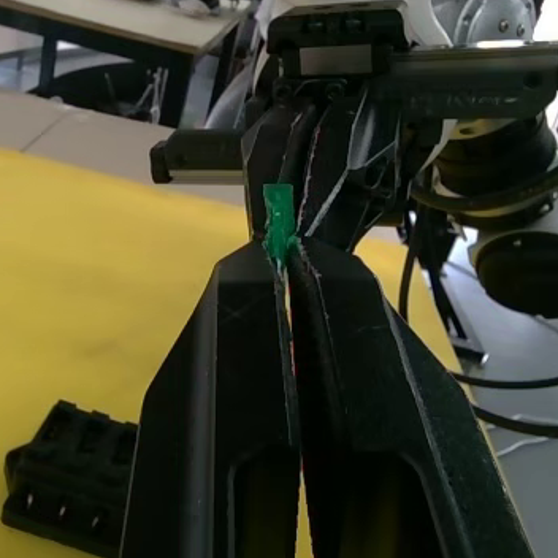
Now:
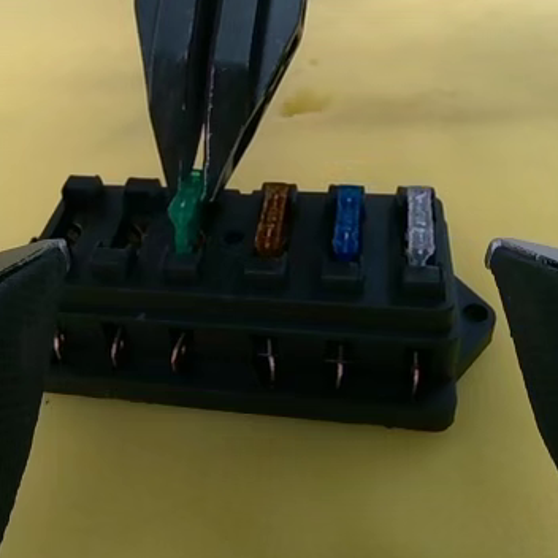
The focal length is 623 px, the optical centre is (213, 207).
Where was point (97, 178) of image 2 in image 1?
[74, 405]
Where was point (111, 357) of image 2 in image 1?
[59, 515]
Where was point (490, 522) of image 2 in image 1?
out of view
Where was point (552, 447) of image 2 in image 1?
on the gripper
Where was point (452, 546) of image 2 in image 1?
out of view
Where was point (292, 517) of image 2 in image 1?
out of view
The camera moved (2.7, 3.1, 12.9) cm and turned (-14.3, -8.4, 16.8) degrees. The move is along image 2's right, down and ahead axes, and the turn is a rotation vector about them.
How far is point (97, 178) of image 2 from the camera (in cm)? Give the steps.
Same point in image 1: (74, 405)
Lens distortion: small
With the camera's turn undone = (74, 405) rotated by (14.3, 8.4, -16.8) degrees = (208, 260)
Shift in x = 208 − 97 = 111 px
Pixels from centre = 208 − 213 = -5 px
Depth = (focal length × move right − pixels from centre × move ahead) ÷ shift = (623 × 2.7 − (-5) × 12.9) ÷ 111 = (1682.1 − (-64.5)) ÷ 111 = 1746.6 ÷ 111 = 15.7 cm
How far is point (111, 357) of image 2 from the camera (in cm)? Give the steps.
Same point in image 1: (59, 515)
Lens distortion: small
With the camera's turn undone = (59, 515) rotated by (14.3, 8.4, -16.8) degrees = (225, 353)
Shift in x = 225 − 111 = 114 px
Pixels from centre = 225 − 213 = 12 px
Depth = (focal length × move right − pixels from centre × move ahead) ÷ shift = (623 × 2.7 − 12 × 12.9) ÷ 114 = (1682.1 − 154.8) ÷ 114 = 1527.3 ÷ 114 = 13.4 cm
